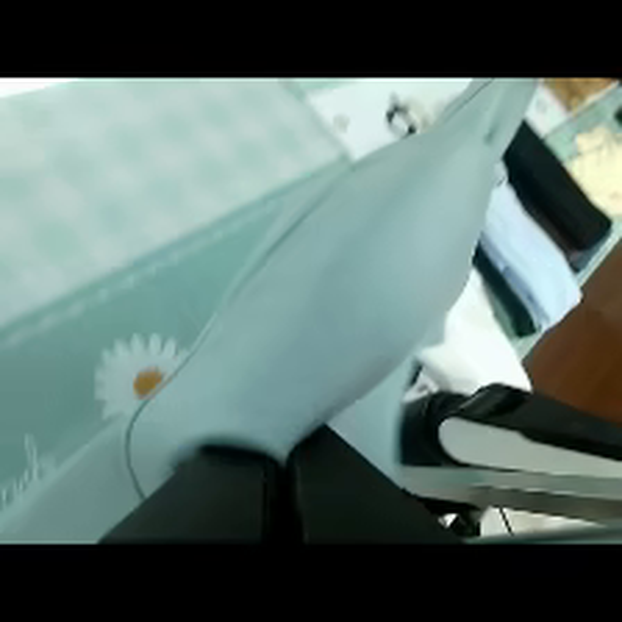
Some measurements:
Query: Can you tell how far the spot at pixel 581,251 is from the camera (inches)?
Result: 46.9 in
Query: Can you tell how far the spot at pixel 68,404 is from the camera (inches)?
Result: 25.0 in
Query: Can you tell how far the spot at pixel 148,131 is from the camera (inches)?
Result: 33.1 in
Query: Can you tell how far the spot at pixel 137,240 is from the camera (inches)?
Result: 29.6 in
Query: Can you tell how far the spot at pixel 79,292 is from the camera (inches)?
Result: 27.2 in
Query: Can you tell how far the spot at pixel 131,326 is from the camera (inches)?
Result: 27.7 in
